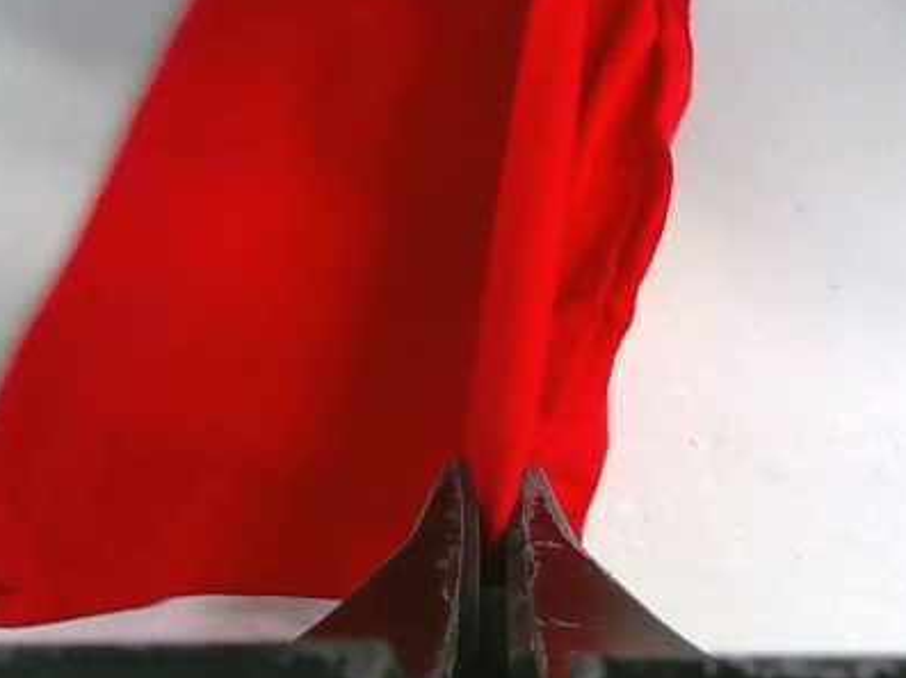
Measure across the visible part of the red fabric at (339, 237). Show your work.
True size ≈ 12.9 cm
Edges: (108, 179), (630, 311)
Size in pixels = √((630 − 108)² + (311 − 179)²) = 538 px
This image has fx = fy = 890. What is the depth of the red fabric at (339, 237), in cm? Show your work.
Distance from the camera = focal length × true size / size in pixels = 890 × 12.9 / 538 = 21.3 cm
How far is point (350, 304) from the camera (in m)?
0.215
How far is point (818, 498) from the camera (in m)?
0.251
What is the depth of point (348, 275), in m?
0.216
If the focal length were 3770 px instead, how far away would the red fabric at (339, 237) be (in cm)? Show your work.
Distance from the camera = focal length × true size / size in pixels = 3770 × 12.9 / 538 = 90.4 cm
